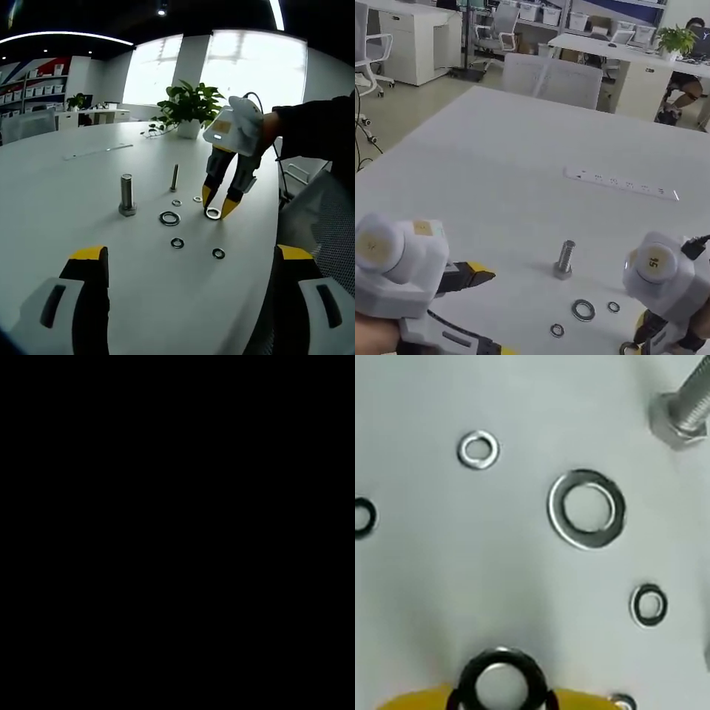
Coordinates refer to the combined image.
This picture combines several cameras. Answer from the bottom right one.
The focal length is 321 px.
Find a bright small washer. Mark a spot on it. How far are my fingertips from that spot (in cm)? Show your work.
Where the fingertips would meet: at (497, 696), depth ≈ 12.5 cm
Bright small washer: at (478, 450), depth ≈ 13.9 cm
Forward = object depth - fingertip depth = 13.9 - 12.5 = 1.4 cm
Right of the fingertips ≈ -0.9 cm
Down from the fingertips ≈ -10.6 cm
Straight-line distance = sqrt(forward^2 + right^2 + down^2) = sqrt(1.4^2 + (-0.9)^2 + (-10.6)^2) = 10.7 cm
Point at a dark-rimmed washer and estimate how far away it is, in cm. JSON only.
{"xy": [500, 656], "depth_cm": 12.4}
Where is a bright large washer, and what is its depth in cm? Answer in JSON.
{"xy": [559, 509], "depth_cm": 13.3}
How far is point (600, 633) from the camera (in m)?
0.124
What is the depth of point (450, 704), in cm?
9.0
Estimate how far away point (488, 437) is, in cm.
14.0
